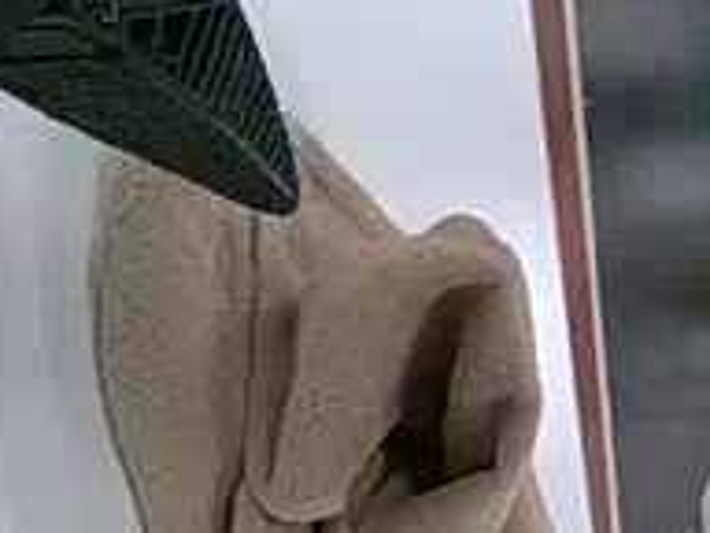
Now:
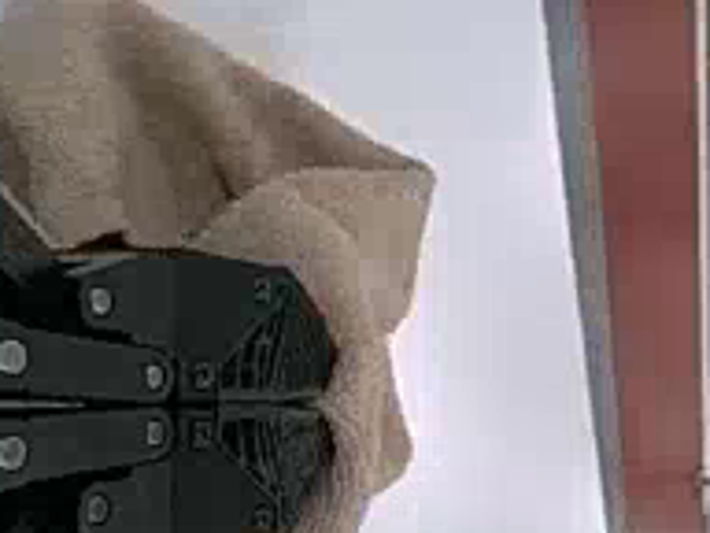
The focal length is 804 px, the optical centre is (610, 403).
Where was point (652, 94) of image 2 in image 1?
hidden
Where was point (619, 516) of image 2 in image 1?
out of view
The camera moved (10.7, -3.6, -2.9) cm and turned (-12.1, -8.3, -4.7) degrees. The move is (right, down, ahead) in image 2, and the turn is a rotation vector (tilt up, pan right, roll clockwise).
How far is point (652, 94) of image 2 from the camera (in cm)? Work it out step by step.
Match in image 1: hidden, so can't triangulate
Depth ≈ 264.7 cm
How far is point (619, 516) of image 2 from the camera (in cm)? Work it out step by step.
Match in image 1: out of view, so can't triangulate
Depth ≈ 305.1 cm
